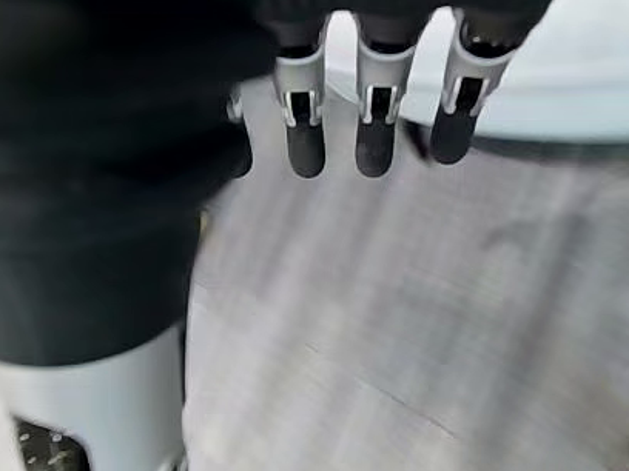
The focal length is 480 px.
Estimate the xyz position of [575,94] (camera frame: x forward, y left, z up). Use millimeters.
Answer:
(392, -199, 107)

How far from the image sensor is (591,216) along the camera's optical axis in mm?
618

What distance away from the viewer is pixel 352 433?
0.694 meters

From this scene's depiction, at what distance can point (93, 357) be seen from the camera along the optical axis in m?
0.059

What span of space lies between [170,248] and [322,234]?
2.568ft

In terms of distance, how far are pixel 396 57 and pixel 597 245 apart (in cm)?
55.9

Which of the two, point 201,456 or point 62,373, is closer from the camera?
point 62,373

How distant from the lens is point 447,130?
0.596 ft

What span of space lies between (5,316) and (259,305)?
82.7cm

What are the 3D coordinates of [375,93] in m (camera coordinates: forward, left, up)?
(0.161, -0.019, 0.046)

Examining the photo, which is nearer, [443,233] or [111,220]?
[111,220]

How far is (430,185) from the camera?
753mm

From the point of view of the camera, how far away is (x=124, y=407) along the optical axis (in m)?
0.064

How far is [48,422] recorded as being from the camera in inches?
2.44

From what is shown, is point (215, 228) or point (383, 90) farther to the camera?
point (215, 228)

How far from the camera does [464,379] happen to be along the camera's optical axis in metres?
0.634

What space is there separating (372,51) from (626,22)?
10.48 inches

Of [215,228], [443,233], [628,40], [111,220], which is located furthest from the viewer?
[215,228]

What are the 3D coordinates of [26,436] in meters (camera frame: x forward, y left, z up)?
(0.065, 0.041, -0.029)

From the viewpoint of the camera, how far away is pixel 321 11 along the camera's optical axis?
0.066 metres

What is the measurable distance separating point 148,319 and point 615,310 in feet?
2.074

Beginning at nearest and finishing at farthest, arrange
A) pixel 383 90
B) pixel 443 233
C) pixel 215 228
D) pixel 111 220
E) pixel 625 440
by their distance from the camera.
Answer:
pixel 111 220
pixel 383 90
pixel 625 440
pixel 443 233
pixel 215 228

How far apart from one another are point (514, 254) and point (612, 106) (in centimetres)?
28.3
